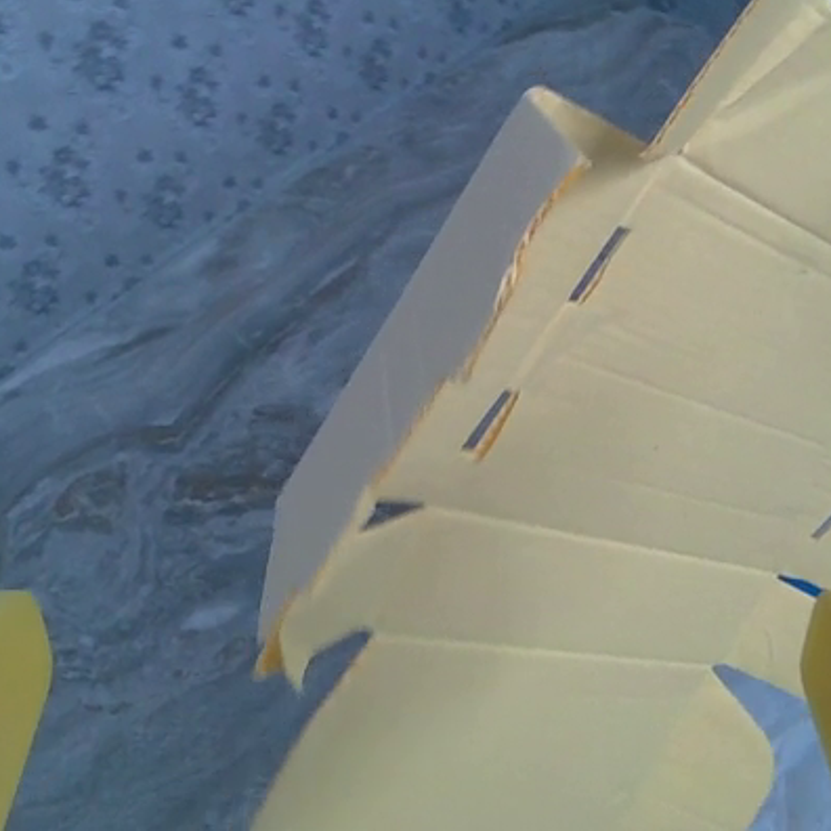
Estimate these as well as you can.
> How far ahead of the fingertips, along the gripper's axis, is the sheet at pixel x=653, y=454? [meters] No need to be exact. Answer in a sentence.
The along-axis distance from the fingertips to the sheet at pixel x=653, y=454 works out to 0.11 m.
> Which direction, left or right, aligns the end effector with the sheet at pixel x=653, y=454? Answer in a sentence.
To line up with the sheet at pixel x=653, y=454, the gripper must shift right.
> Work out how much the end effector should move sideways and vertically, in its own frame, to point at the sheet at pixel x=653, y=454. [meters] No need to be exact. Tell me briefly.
You'd move 0.06 m to the right and 0.05 m down.
